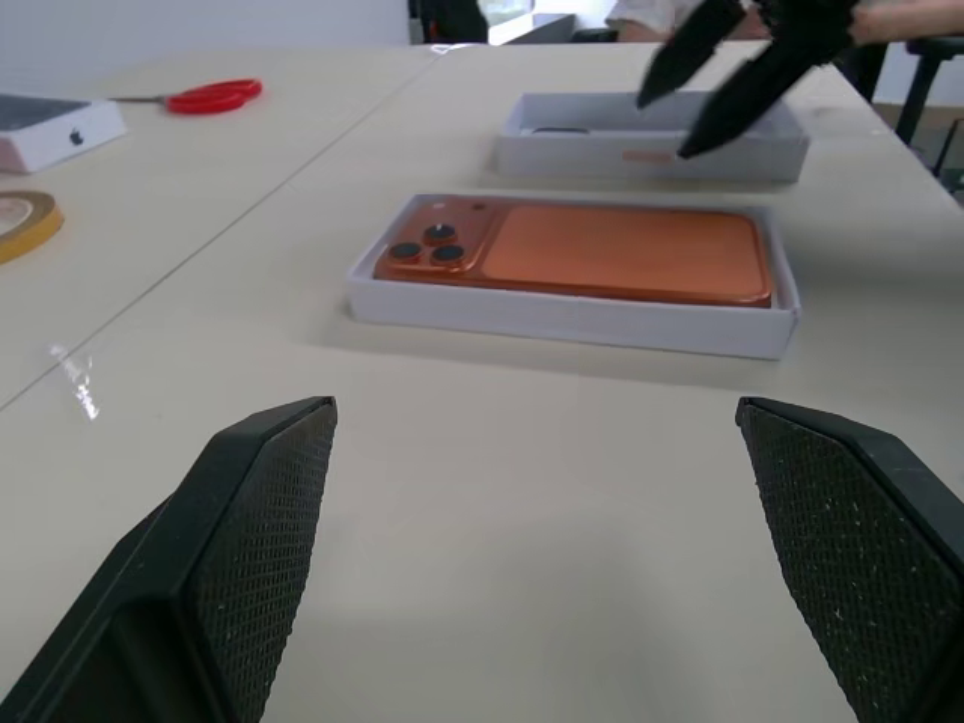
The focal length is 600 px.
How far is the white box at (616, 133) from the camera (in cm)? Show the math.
True size: about 18.3 cm
Endpoints: (502, 131), (808, 139)
Apparent size = sqrt((808 - 502)^2 + (139 - 131)^2) = 306 px
Distance from the camera = focal length * true size / apparent size = 600 * 18.3 / 306 = 35.9 cm
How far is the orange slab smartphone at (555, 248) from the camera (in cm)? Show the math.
True size: about 16.0 cm
Endpoints: (389, 238), (765, 261)
Apparent size = sqrt((765 - 389)^2 + (261 - 238)^2) = 377 px
Distance from the camera = focal length * true size / apparent size = 600 * 16.0 / 377 = 25.5 cm
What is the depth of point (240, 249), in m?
0.318
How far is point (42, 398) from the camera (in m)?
0.229
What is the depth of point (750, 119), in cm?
26.3
